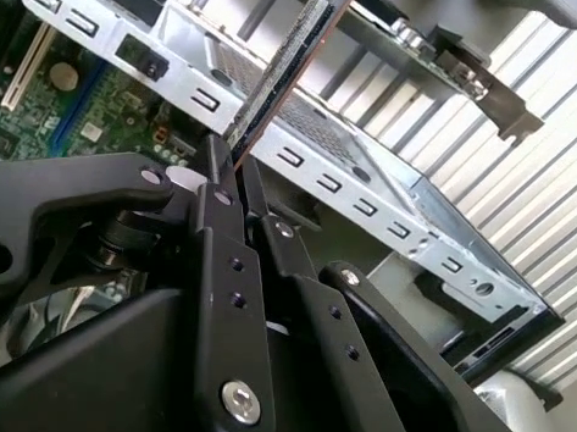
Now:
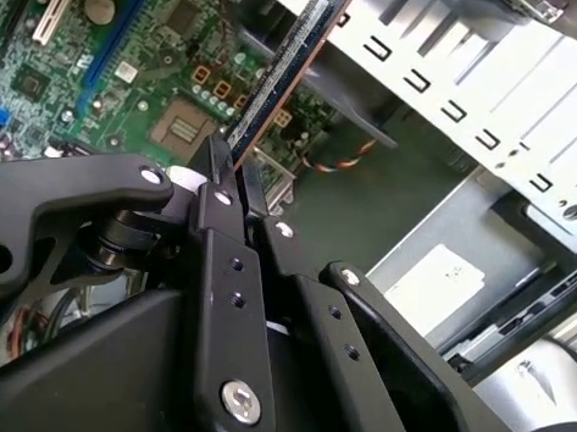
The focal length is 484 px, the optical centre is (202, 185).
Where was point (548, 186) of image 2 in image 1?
[458, 267]
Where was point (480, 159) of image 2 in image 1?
[393, 246]
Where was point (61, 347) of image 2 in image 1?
on the gripper
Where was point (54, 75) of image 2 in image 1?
[23, 134]
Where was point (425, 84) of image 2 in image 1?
[336, 186]
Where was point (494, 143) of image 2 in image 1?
[405, 233]
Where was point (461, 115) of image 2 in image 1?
[372, 210]
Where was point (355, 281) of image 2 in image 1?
on the gripper
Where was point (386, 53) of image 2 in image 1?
[299, 160]
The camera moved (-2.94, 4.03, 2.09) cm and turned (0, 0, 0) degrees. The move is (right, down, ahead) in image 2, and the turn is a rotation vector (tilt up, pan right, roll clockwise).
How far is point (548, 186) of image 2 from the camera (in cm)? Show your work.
Same point in image 1: (458, 267)
Lens distortion: small
Without the rotation = (458, 267) rotated by (0, 0, 0) degrees = (458, 267)
Parallax in x = 458 - 548 = -90 px
Pixels from centre = 458 - 202 = 256 px
Depth = (focal length * move right - pixels from centre * move ahead) / parallax = (484 * (-2.94) - 256 * 2.09) / (-90) = (-1422.96 - 535.04) / (-90) = -1958 / (-90) = 21.8 cm
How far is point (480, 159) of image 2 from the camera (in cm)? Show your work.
Same point in image 1: (393, 246)
Lens distortion: small
Without the rotation = (393, 246) rotated by (0, 0, 0) degrees = (393, 246)
Parallax in x = 393 - 480 = -87 px
Pixels from centre = 393 - 202 = 191 px
Depth = (focal length * move right - pixels from centre * move ahead) / parallax = (484 * (-2.94) - 191 * 2.09) / (-87) = (-1422.96 - 399.19) / (-87) = -1822.15 / (-87) = 20.9 cm
